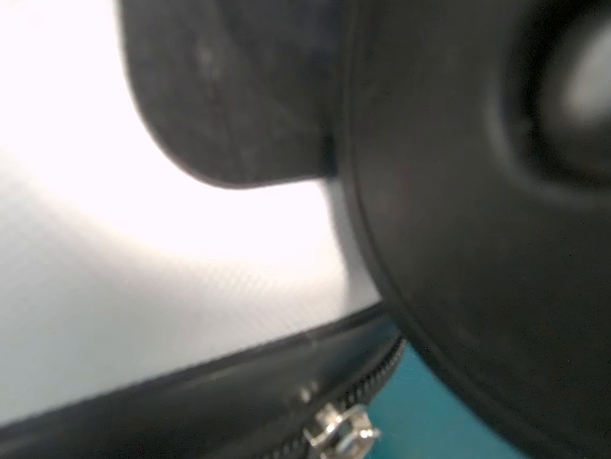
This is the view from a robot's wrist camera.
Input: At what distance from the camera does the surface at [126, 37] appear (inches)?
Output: ~1.7 inches
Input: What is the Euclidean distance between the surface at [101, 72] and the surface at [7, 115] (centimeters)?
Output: ~1.2 centimeters
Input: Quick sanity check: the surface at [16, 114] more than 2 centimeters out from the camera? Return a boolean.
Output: true
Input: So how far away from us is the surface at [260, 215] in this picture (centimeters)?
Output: ~5.4 centimeters
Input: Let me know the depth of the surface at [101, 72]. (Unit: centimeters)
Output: ~4.3 centimeters
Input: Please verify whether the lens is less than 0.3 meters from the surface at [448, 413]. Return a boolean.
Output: true
